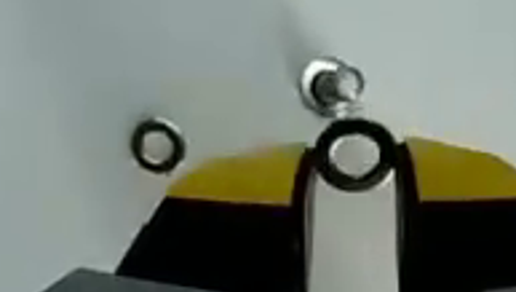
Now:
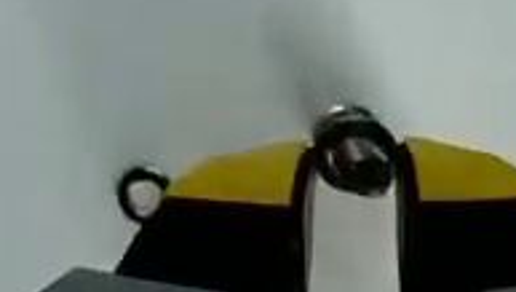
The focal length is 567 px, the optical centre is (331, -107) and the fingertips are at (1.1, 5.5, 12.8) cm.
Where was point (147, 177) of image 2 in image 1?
[160, 137]
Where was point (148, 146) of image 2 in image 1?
[162, 111]
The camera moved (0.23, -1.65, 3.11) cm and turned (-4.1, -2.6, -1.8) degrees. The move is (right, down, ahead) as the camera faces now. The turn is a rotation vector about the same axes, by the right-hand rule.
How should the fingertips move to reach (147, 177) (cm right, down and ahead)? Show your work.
Match in image 1: (160, 137)
Lens distortion: too large to triangulate
Estimated depth ≈ 14.8 cm
Right of the camera ≈ -5.5 cm
Down from the camera ≈ 8.5 cm
Offset = (right, down, depth) - fingertips = (-5.5, 8.5, 14.8) - (1.1, 5.5, 12.8) = (-6.6, 3.0, 2.0) cm
Between the fingers? no
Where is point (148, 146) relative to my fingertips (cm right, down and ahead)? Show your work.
Match in image 1: (162, 111)
Lens distortion: too large to triangulate
Estimated depth ≈ 15.1 cm
Right of the camera ≈ -5.5 cm
Down from the camera ≈ 7.5 cm
Offset = (right, down, depth) - fingertips = (-5.5, 7.5, 15.1) - (1.1, 5.5, 12.8) = (-6.6, 2.0, 2.3) cm
Between the fingers? no
